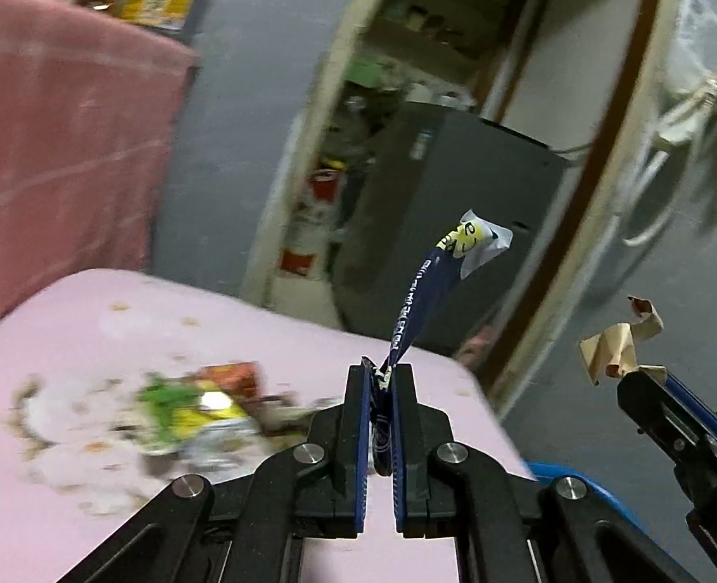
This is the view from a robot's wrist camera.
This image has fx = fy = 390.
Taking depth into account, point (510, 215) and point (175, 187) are 0.997 m apart.
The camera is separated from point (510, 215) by 1.182 m.
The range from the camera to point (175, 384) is 0.200 m.
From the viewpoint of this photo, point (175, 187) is 0.642 m away.
